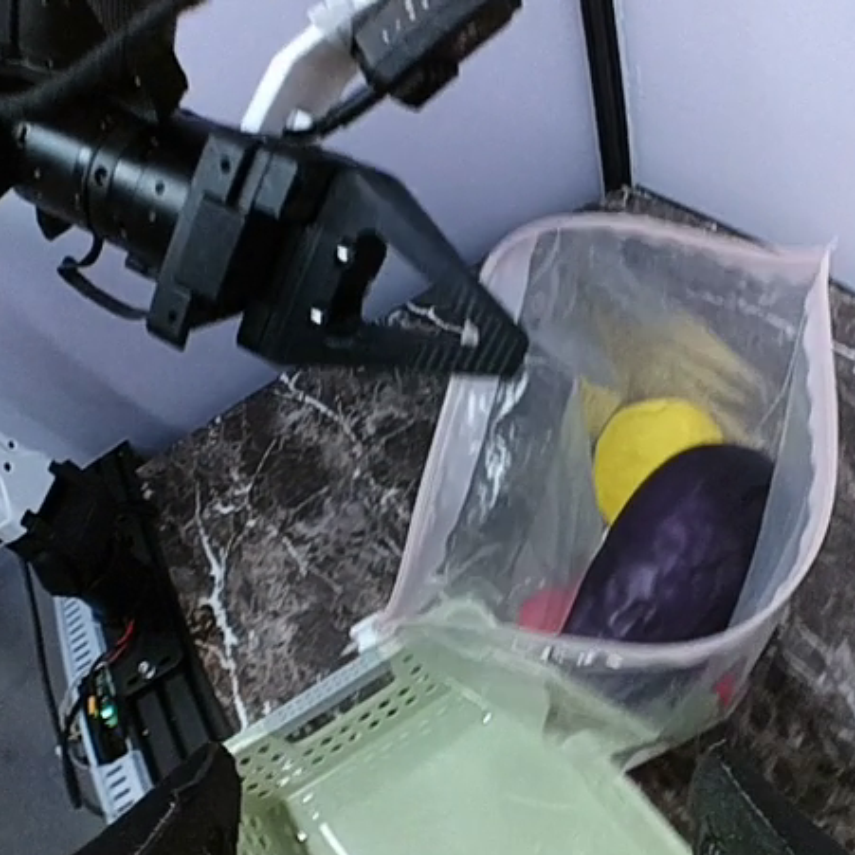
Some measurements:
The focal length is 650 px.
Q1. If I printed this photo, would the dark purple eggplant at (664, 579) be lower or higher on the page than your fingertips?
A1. higher

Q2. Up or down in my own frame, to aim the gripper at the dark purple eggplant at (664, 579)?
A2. down

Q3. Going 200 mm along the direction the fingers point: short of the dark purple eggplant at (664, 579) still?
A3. no

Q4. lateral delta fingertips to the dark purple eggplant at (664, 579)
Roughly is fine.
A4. right: 8 cm

